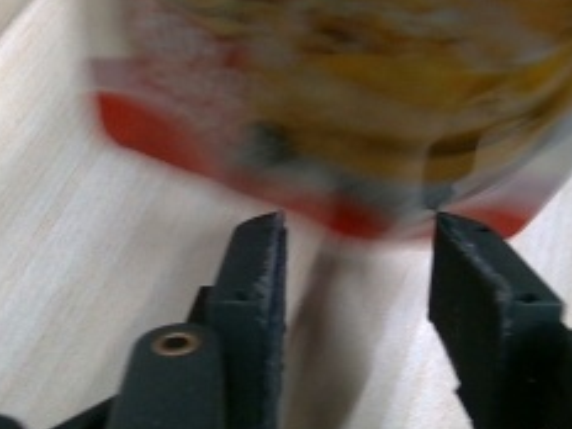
Which has more distance from the camera: the spot at pixel [521, 284] or the spot at pixel [415, 223]?

the spot at pixel [415, 223]

closer one? the spot at pixel [45, 405] / the spot at pixel [87, 141]

the spot at pixel [45, 405]

What distance is the spot at pixel [151, 282] from the camera at?

130 mm

Hey, which is nearer the camera, the spot at pixel [311, 363] or the spot at pixel [509, 415]?

the spot at pixel [509, 415]

